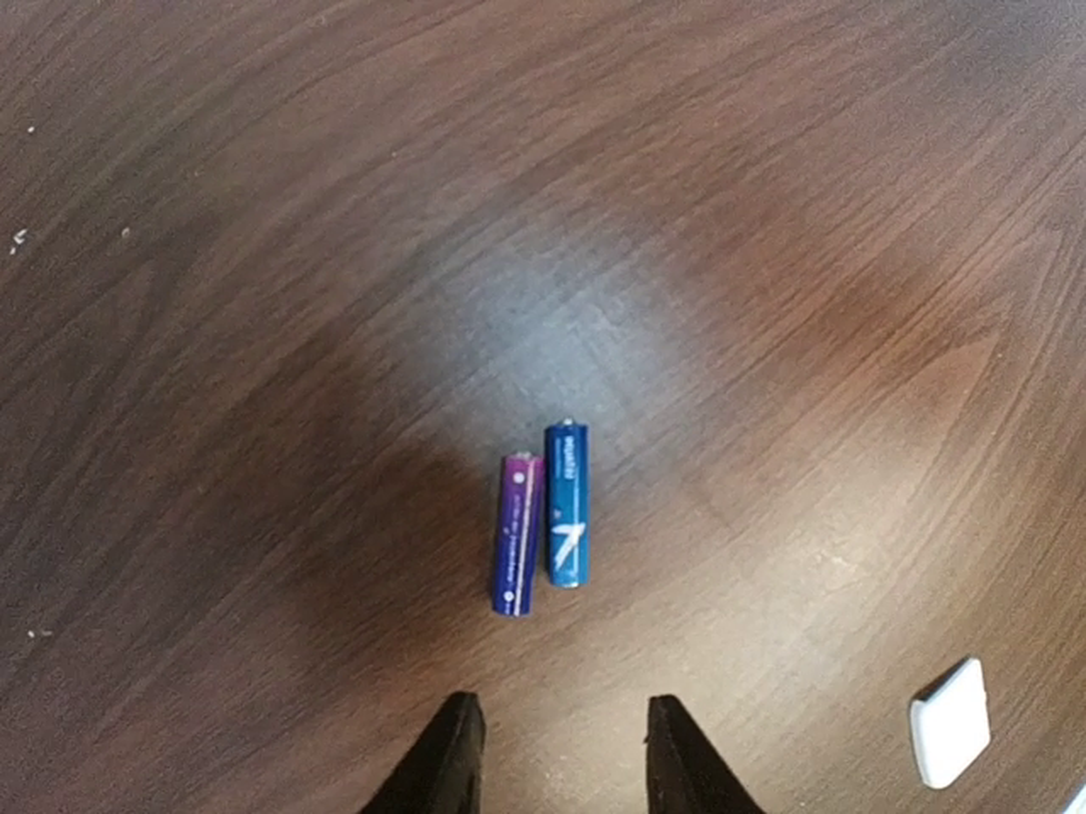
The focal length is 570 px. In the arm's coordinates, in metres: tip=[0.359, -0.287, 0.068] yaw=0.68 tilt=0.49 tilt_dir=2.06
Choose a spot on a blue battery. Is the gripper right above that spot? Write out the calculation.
Blue battery: pixel (567, 440)
Where the gripper would land: (541, 627)
Offset right in the picture ≈ 0.005 m
Offset up in the picture ≈ 0.052 m
Picture right, in the arm's axes = (cos(yaw), sin(yaw)) = (cos(0.68), sin(0.68)) = (0.778, 0.629)
Picture up, in the arm's axes = (-sin(yaw), cos(yaw)) = (-0.629, 0.778)
Move = offset right * picture right + offset up * picture up = 0.005 * (0.778, 0.629) + 0.052 * (-0.629, 0.778) = (-0.029, 0.044) m
Target = tip + move = (0.359, -0.287) + (-0.029, 0.044) = (0.330, -0.243) m
Distance to move = sqrt((-0.029)^2 + 0.044^2) = 0.053 m
Lined up (within 0.02 m)? 0.053 >= 0.02, so no
